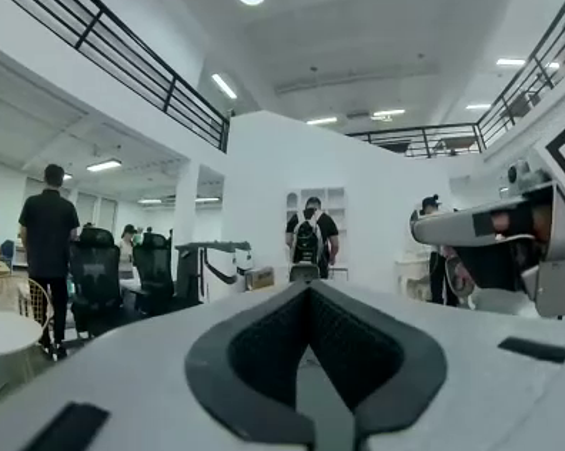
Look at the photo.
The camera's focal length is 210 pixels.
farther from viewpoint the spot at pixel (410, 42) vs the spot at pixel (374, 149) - the spot at pixel (410, 42)
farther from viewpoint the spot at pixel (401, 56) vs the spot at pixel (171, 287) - the spot at pixel (401, 56)
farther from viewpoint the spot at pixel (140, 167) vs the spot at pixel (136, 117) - the spot at pixel (140, 167)
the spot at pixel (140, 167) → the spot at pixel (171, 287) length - 3.2 m
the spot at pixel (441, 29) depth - 3.0 m
